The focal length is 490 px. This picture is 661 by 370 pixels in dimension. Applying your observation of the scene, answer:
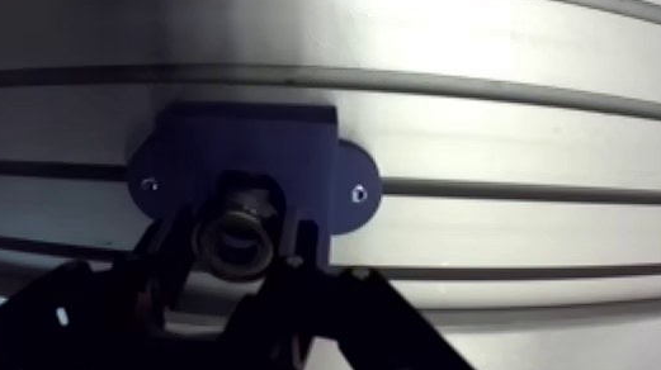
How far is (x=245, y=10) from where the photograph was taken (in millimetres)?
192

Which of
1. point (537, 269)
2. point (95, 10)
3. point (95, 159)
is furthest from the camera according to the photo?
point (537, 269)

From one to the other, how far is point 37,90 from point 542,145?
0.812 feet

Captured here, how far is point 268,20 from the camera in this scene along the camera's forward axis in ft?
0.637

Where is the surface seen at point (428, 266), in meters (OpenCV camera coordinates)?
(0.052, 0.043, 0.253)

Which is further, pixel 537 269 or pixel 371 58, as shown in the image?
pixel 537 269

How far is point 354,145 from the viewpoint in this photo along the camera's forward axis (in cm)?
21.5

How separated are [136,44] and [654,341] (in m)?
0.359

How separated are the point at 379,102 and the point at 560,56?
0.287ft

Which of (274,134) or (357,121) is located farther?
(357,121)

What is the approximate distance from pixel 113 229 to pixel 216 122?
9.6 centimetres

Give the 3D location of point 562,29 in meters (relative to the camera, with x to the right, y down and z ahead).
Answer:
(0.106, -0.070, 0.195)

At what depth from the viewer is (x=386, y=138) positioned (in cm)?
21.7

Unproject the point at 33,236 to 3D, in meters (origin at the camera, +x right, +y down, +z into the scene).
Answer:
(-0.169, 0.030, 0.239)

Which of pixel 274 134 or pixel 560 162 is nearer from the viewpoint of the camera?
pixel 274 134

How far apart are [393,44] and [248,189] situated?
8.6 centimetres

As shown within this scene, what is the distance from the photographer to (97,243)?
0.788 ft

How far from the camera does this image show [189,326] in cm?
25.0

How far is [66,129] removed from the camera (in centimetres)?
21.3

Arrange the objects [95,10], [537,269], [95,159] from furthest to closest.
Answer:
[537,269], [95,159], [95,10]

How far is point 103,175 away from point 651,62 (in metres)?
0.283

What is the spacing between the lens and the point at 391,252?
243 mm

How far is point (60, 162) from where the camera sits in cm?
22.3
